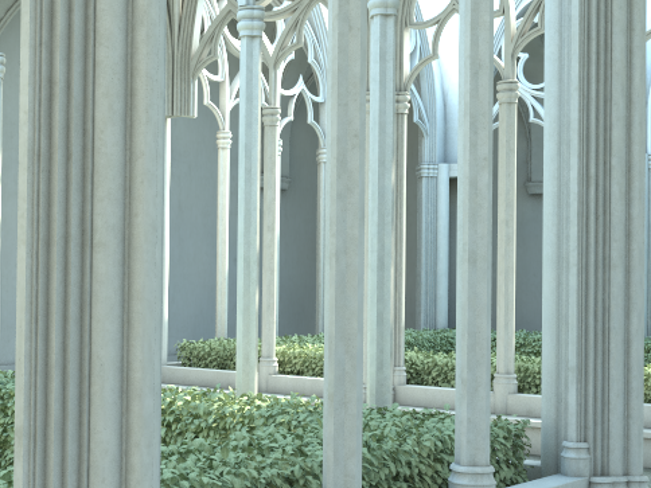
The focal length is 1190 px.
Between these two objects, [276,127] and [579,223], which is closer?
[579,223]

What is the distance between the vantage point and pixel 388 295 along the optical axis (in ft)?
29.7

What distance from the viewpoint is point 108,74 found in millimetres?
4177

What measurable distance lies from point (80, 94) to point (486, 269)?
3172 millimetres

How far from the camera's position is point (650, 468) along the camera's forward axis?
1220cm

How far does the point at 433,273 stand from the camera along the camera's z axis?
23.1 m

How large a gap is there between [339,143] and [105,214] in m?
1.78

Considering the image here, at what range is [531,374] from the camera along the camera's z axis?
13.8m

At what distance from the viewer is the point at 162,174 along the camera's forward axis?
425 centimetres

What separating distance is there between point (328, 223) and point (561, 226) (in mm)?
2815

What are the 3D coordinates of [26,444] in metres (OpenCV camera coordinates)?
(-1.05, 0.70, 4.08)

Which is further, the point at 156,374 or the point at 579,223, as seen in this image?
the point at 579,223

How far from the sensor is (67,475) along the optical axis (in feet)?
13.5

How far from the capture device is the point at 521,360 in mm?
13989

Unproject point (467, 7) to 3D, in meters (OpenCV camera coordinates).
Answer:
(0.78, -1.31, 6.78)

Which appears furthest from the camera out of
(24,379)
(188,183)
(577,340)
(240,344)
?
(188,183)

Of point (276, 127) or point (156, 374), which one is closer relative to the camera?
point (156, 374)

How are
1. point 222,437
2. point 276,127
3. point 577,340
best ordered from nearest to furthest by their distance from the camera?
1. point 577,340
2. point 222,437
3. point 276,127

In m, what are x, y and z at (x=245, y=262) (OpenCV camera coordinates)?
(-0.66, 0.15, 9.78)

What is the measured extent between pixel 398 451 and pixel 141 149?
10.5ft

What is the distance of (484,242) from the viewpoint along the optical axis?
674cm

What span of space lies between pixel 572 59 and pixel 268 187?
311 inches

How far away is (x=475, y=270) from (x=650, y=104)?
1562cm
